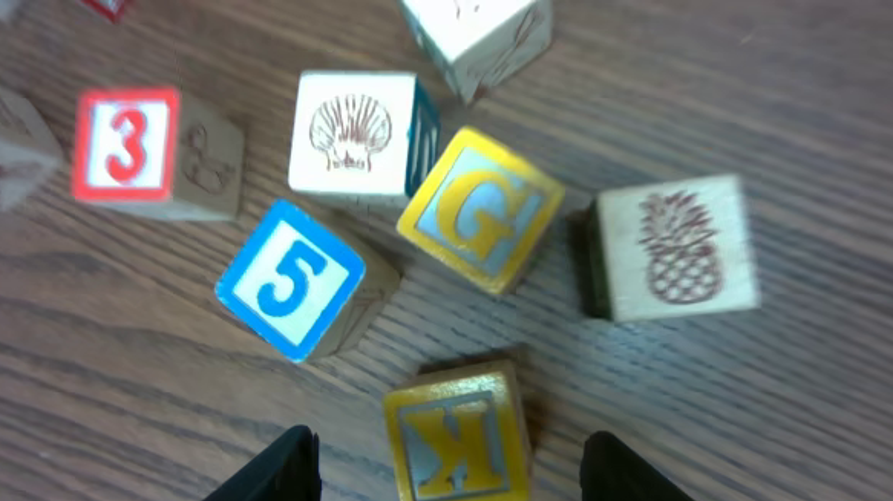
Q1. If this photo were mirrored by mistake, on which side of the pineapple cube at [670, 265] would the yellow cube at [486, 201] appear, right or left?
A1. right

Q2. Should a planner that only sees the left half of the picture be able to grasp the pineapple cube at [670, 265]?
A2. no

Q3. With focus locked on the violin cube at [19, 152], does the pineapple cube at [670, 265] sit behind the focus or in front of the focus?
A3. in front of the focus

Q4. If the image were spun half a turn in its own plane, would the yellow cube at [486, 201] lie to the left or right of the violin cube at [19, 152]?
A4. left

